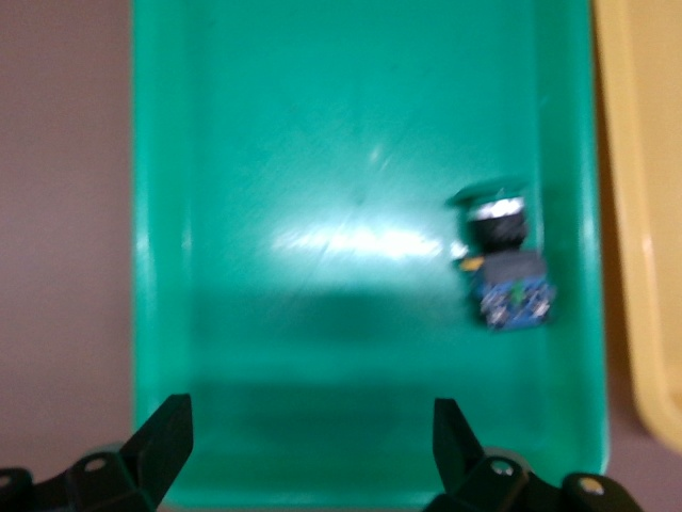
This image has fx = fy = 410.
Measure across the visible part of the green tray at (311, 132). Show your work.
Real size ≈ 25.0 cm
Edge pixels: (135, 253), (599, 252)
Apparent size = √((599 − 135)² + (253 − 252)²) = 464 px
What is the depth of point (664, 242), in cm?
23.7
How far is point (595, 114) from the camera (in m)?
0.222
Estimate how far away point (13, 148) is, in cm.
25.6
